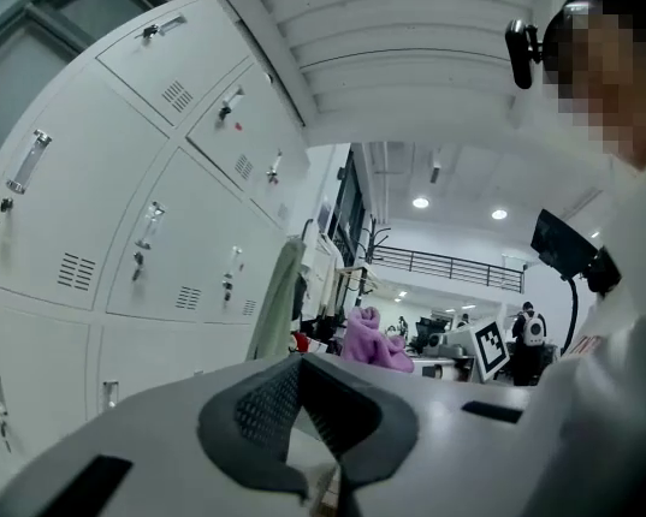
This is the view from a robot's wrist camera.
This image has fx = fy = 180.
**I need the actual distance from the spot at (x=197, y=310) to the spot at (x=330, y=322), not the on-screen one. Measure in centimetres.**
202.1 cm

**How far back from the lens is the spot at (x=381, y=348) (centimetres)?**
16.5 cm

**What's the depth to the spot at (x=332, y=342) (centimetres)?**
225.2 cm

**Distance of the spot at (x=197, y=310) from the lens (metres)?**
0.464 m

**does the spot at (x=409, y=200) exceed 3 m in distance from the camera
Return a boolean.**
True

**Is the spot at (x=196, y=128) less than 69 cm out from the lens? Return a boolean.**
True

